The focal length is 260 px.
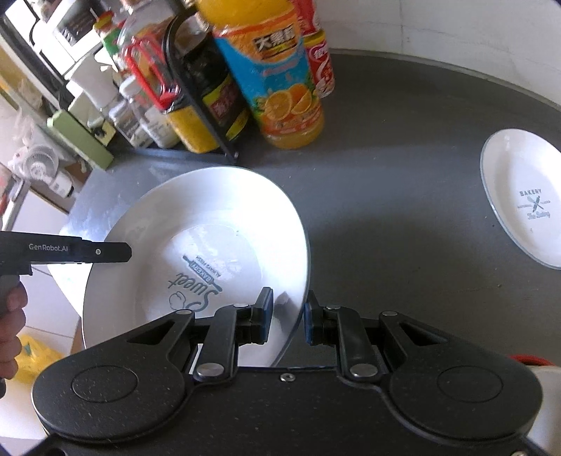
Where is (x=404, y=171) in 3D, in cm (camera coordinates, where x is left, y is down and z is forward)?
(-13.0, -6.7, 26.4)

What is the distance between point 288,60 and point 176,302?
22.7cm

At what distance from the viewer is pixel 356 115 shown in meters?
0.314

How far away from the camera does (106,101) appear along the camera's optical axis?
33.2cm

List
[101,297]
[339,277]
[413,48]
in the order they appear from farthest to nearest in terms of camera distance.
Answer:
1. [413,48]
2. [339,277]
3. [101,297]

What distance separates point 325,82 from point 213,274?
0.302 m

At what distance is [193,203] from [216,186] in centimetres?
2.6

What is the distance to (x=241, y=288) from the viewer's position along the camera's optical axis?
0.553ft

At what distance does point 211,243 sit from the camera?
7.50 inches

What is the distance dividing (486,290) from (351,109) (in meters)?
0.278

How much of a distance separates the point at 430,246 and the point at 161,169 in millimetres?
390

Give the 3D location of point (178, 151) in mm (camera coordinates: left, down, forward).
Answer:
(160, -118, 344)

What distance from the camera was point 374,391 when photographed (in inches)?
1.91

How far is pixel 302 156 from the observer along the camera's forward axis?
30.9cm

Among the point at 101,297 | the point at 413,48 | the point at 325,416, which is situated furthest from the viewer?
the point at 413,48

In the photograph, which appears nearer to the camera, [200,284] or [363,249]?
[200,284]

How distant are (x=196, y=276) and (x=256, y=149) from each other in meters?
0.210

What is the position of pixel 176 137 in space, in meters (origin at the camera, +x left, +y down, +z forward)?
(0.177, -0.150, 0.369)

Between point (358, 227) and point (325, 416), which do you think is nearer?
point (325, 416)

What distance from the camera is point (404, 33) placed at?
0.817ft

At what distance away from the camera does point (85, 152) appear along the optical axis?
0.388 m

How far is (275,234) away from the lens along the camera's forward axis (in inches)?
6.53

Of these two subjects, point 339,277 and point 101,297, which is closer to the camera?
point 101,297
